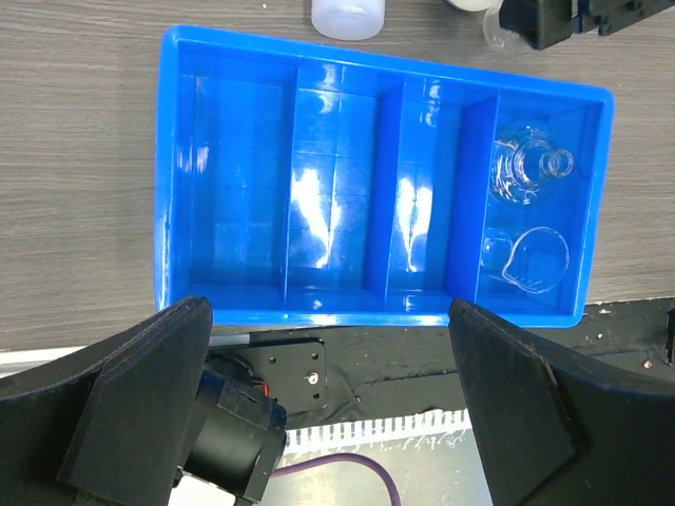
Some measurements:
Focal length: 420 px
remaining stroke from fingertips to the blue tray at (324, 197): 7.9 in
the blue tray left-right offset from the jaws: left 0.3 in
